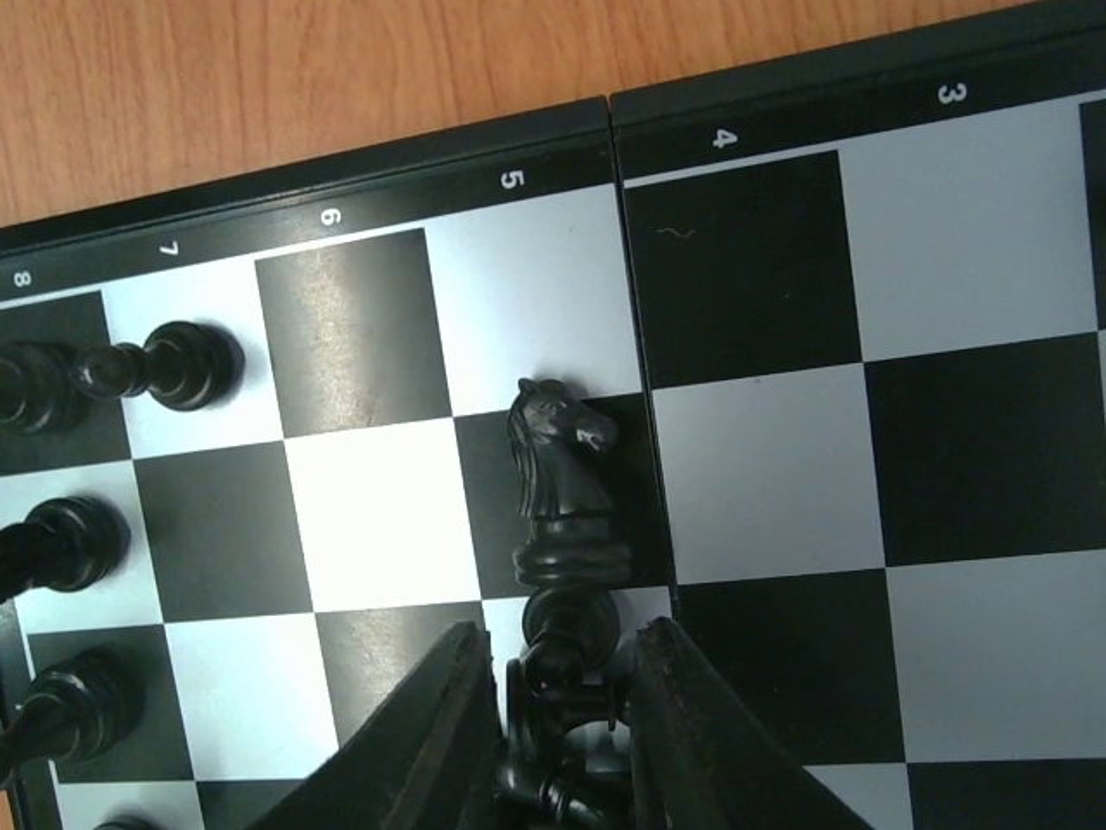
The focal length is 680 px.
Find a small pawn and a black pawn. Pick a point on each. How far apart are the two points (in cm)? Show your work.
Small pawn: at (82, 704), depth ≈ 12.1 cm
Black pawn: at (185, 363), depth ≈ 11.2 cm
Difference in the image plane ≈ 6.5 cm
Depth difference = 12.1 - 11.2 = 0.9 cm
Total distance = √(difference in the image plane² + depth difference²) = √(6.5² + 0.9²) = 6.6 cm
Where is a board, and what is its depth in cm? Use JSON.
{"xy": [819, 268], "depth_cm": 10.0}
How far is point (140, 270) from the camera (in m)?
0.12
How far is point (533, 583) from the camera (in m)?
0.10
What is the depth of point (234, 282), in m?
0.12
